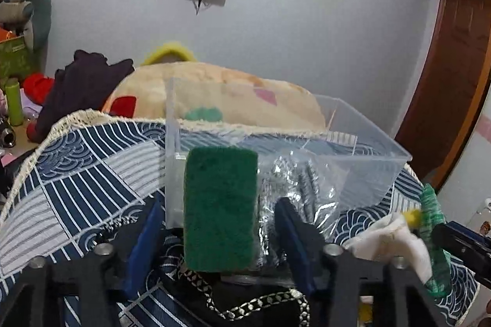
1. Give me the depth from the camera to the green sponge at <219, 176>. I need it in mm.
About 114 mm.
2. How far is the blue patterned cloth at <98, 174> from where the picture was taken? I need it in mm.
Estimated at 222 mm.
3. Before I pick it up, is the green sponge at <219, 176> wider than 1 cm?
yes
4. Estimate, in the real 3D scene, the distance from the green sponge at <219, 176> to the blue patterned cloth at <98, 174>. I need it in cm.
16.5 cm or so.
